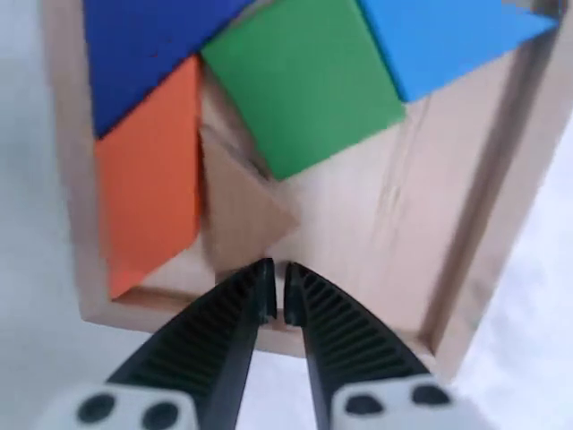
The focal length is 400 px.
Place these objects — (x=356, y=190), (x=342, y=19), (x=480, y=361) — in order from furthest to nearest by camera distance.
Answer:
(x=480, y=361)
(x=356, y=190)
(x=342, y=19)

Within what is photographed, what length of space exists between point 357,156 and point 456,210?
0.107ft

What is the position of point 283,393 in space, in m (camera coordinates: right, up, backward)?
(-0.005, -0.066, -0.150)

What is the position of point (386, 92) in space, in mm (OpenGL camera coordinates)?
(21, 29, -96)

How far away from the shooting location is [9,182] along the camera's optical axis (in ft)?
0.39

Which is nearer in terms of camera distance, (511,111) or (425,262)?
(511,111)

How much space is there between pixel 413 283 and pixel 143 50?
0.10m

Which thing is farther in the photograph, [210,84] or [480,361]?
[480,361]

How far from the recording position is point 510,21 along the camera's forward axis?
8.9cm

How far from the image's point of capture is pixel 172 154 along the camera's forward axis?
10.8 cm

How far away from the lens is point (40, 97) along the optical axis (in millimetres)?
106

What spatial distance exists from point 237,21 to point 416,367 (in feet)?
0.29

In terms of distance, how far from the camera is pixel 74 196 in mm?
116

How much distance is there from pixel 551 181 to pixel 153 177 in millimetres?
109

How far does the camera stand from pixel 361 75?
3.72 inches

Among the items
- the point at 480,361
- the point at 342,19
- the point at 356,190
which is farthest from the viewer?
the point at 480,361

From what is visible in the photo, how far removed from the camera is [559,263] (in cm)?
12.1

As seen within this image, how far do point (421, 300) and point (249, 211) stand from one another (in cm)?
6.2

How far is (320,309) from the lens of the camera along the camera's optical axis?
0.10 meters

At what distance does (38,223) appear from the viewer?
0.12m

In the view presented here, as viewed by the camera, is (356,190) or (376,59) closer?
(376,59)

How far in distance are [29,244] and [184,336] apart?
0.227ft

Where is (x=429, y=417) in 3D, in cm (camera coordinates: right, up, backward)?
(2.3, -3.5, -7.1)
